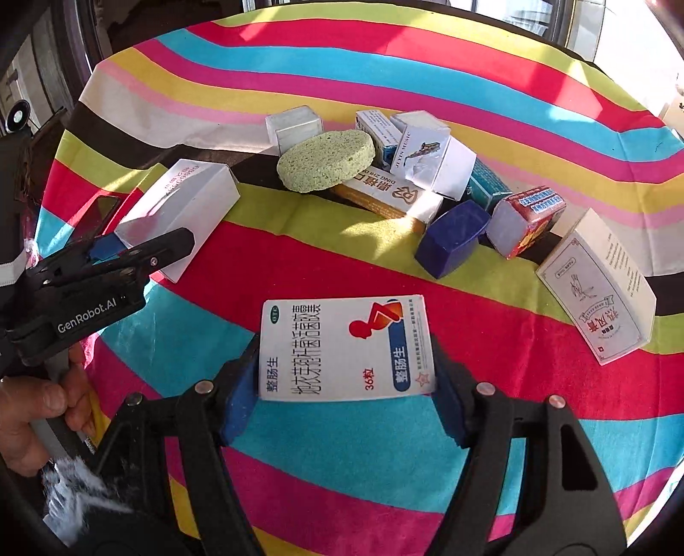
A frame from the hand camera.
Of the two, the green sponge @ (x=325, y=161) and the pill box @ (x=345, y=347), the one nearest the camera is the pill box.
Compared with the blue block @ (x=453, y=238), point (x=357, y=222) is farther from the lens by 4.0 cm.
distance from point (x=262, y=450) to the green sponge @ (x=325, y=161) is roughly 18.0 cm
Measured point to point, the pill box @ (x=345, y=347) and the blue block @ (x=453, y=238) are 8.9 cm apart.
In this image, the depth of the striped cloth @ (x=299, y=265) is roughly 16.1 cm.
Ranking point (x=262, y=450) and point (x=567, y=336) by depth, the farther comes out as point (x=567, y=336).
Of point (x=387, y=104) and point (x=428, y=205), the more remote from the camera is point (x=387, y=104).
